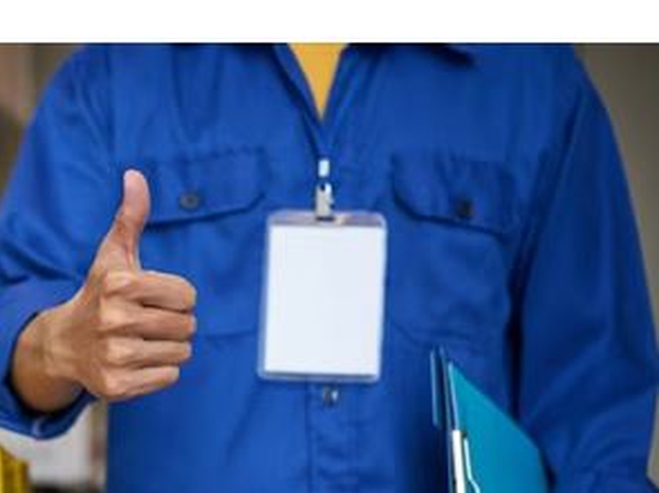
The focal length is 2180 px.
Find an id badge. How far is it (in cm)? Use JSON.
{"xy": [323, 296], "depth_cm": 175.8}
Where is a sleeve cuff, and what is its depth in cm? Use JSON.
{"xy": [5, 350], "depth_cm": 189.3}
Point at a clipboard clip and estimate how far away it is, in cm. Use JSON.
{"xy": [465, 491], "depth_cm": 177.4}
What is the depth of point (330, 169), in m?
1.895
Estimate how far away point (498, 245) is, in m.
1.943
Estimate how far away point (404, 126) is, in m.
1.922
